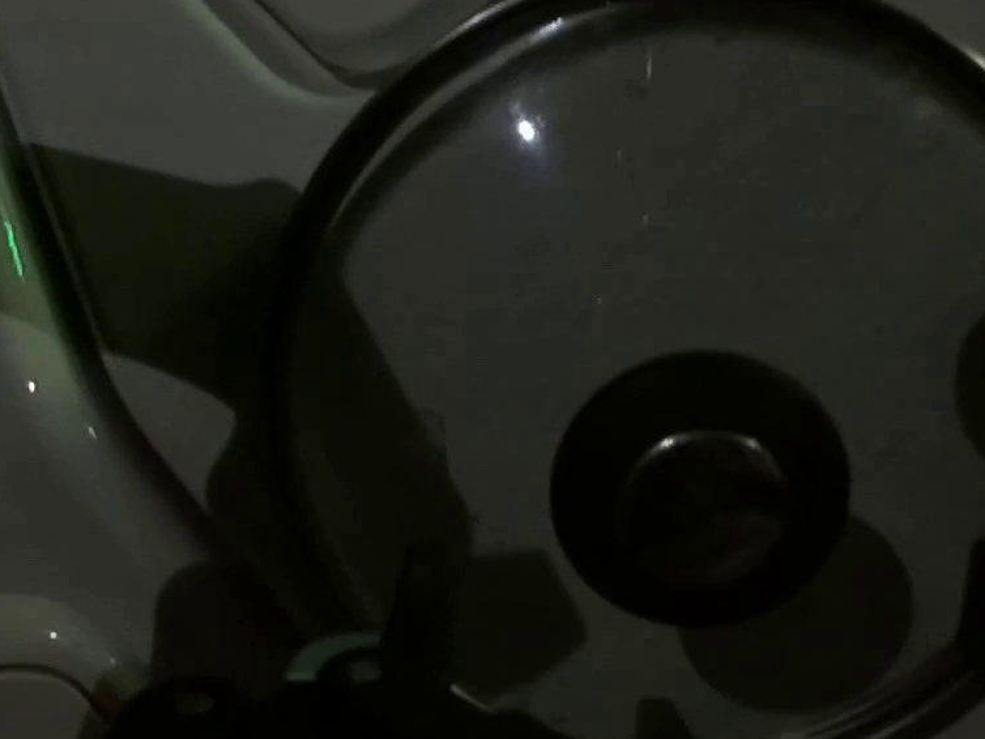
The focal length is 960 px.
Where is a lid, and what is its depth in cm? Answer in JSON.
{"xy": [670, 226], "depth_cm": 21.0}
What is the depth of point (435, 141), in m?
0.21
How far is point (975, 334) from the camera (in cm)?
21.0
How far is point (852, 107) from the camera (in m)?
0.20
